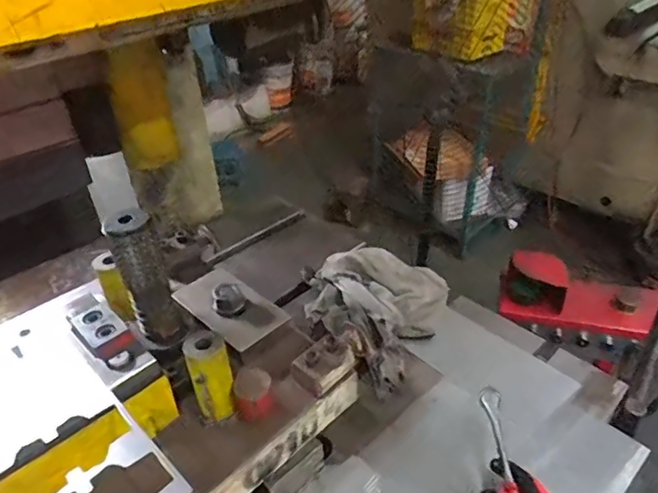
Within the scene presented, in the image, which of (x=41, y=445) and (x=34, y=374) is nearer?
(x=41, y=445)

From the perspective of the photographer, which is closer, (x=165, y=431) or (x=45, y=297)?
(x=165, y=431)

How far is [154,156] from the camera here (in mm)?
393

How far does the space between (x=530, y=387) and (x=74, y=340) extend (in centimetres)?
58.6

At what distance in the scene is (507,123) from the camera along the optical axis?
8.963 feet

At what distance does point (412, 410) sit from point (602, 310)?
72.0cm

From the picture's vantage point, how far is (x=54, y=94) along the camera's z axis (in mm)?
371

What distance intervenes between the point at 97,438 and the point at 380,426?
1.132 ft

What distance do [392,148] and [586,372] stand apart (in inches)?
74.27

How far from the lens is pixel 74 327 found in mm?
573

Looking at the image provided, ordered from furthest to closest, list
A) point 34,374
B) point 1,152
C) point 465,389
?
point 465,389
point 34,374
point 1,152

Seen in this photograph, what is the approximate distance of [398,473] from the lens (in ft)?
2.076

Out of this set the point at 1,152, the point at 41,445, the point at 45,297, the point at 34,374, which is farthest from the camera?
the point at 45,297

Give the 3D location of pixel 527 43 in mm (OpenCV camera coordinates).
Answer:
(972, -996, 2580)

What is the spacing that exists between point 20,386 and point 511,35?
2722 mm

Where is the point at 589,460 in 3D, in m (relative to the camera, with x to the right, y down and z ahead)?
(0.335, 0.276, 0.673)

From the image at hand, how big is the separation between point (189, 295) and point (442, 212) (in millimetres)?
2051

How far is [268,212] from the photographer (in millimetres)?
1333

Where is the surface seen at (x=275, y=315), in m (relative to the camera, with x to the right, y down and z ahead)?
(-0.066, 0.086, 0.667)

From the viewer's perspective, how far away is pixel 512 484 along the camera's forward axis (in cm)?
56.3

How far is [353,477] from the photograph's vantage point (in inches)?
24.55

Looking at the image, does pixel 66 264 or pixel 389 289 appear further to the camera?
pixel 66 264

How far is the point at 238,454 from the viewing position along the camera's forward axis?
0.572 metres
